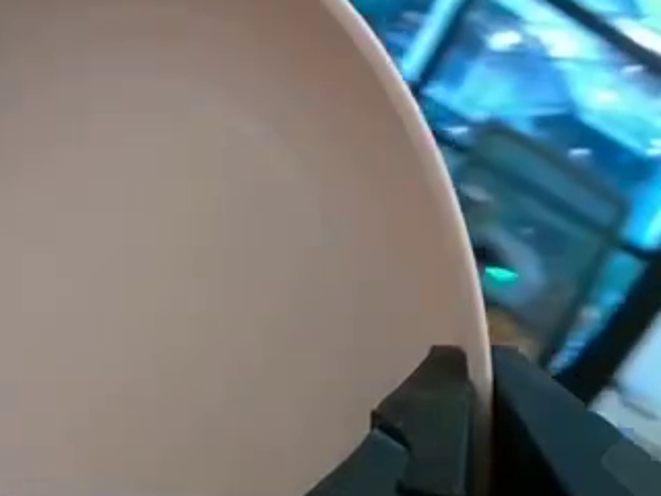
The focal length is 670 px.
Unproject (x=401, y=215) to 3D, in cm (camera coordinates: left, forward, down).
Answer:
(-1.3, 12.3, -0.6)

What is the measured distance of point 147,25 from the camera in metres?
0.148

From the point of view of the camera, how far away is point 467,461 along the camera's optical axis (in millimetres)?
69

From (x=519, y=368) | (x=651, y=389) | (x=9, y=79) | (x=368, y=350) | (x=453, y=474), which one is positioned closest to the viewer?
(x=453, y=474)

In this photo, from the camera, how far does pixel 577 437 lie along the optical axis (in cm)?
6.9

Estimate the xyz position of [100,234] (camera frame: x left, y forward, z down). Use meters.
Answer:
(0.054, 0.164, -0.003)

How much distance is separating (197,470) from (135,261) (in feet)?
0.164

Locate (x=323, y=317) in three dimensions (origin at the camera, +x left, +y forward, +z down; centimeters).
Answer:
(0.1, 13.9, 1.4)

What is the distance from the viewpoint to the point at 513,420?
3.00 inches

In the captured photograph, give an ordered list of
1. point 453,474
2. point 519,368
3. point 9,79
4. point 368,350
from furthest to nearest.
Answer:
point 9,79, point 368,350, point 519,368, point 453,474

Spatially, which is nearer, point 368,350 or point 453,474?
point 453,474

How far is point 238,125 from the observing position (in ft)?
0.478

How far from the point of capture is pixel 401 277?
0.126m

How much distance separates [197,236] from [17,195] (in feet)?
0.163

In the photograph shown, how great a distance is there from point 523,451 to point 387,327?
0.058 meters

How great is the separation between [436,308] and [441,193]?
25 mm

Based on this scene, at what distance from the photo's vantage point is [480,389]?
0.087 meters

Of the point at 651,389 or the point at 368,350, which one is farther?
the point at 651,389

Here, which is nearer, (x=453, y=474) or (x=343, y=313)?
(x=453, y=474)

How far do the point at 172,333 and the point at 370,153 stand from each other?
0.065 metres

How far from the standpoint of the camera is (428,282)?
0.121 meters

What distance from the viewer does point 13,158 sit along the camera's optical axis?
0.168 meters

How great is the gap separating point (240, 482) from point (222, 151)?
0.072 m
